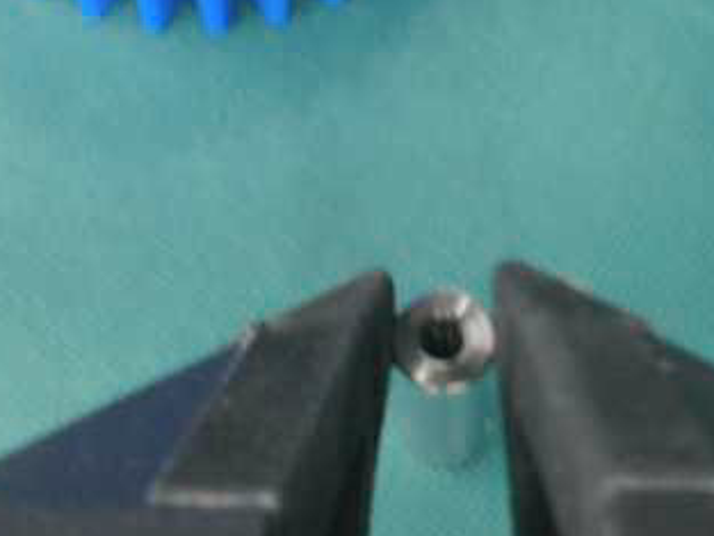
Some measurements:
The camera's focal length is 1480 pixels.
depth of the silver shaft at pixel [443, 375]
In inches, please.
6.2
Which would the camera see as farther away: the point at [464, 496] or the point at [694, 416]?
point at [464, 496]
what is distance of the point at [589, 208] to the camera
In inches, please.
7.5
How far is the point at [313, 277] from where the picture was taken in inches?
7.3
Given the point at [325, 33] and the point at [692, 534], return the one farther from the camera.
point at [325, 33]
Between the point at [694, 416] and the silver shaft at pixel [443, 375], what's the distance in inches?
2.3
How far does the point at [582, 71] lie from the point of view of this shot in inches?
7.8
